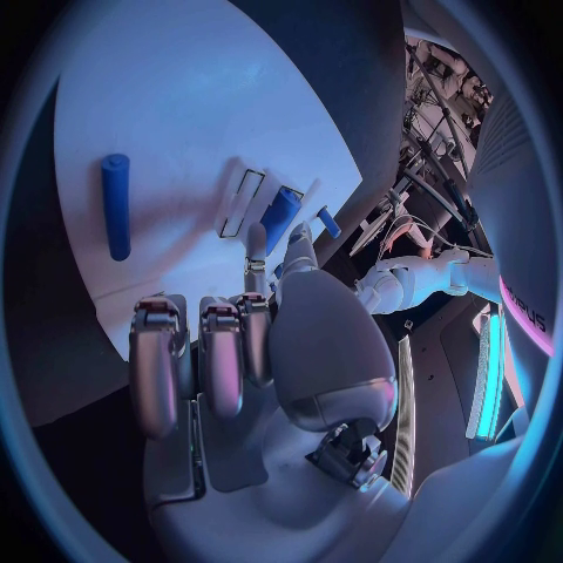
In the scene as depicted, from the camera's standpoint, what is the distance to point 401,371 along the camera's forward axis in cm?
182.7

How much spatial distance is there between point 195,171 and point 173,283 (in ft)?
0.333

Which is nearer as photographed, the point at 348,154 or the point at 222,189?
the point at 222,189

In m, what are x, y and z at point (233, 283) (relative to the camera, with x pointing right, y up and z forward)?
(-0.069, -0.003, 0.246)

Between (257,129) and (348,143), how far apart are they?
14.2 cm

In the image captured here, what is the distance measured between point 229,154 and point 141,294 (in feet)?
0.436

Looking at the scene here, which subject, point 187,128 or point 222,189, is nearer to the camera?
point 187,128

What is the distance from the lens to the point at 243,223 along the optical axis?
5.50 inches

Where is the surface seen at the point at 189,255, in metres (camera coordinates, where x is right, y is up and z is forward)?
(-0.084, 0.020, 0.136)

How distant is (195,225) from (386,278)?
0.395 metres

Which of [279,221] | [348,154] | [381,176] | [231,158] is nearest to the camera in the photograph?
[231,158]

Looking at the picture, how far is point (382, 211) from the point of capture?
1312 mm

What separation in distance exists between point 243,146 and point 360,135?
176mm

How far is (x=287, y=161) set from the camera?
13.0cm

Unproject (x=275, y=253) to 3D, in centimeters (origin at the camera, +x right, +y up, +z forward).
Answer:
(-0.4, 3.6, 25.6)

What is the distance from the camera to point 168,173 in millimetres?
73

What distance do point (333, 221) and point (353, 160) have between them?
86mm

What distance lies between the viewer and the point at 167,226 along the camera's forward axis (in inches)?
3.88

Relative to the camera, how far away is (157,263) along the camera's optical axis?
114mm

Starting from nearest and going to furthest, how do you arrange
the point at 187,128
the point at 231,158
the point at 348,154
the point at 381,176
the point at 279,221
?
the point at 187,128
the point at 231,158
the point at 279,221
the point at 348,154
the point at 381,176

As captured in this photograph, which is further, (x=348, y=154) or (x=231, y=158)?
(x=348, y=154)

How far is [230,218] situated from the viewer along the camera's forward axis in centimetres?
12.7

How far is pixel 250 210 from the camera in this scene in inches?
5.21
